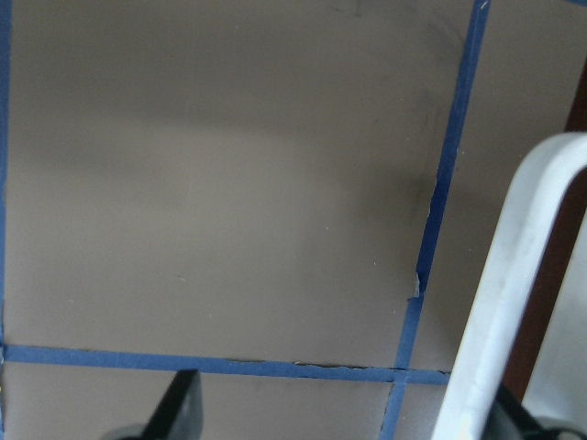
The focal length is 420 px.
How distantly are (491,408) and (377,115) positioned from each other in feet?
0.52

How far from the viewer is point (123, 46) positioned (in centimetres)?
20.6

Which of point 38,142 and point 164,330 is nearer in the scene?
point 38,142

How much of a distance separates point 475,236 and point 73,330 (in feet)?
0.79

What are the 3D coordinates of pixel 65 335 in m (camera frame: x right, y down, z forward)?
(-0.128, 0.065, 0.232)

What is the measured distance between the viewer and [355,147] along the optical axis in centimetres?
23.7

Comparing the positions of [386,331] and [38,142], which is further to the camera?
[386,331]

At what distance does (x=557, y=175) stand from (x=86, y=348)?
0.24 metres

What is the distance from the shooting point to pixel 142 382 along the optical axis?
0.25 m

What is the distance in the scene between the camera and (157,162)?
221 millimetres

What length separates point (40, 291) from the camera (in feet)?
0.74

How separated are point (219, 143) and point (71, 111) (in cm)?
7.3

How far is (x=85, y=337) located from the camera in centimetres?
23.4

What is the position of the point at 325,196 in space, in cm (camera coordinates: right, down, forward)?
(1.5, -1.2, 24.0)

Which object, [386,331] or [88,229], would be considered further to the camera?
[386,331]

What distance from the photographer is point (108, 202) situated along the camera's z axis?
221 mm

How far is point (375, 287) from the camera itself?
258 mm
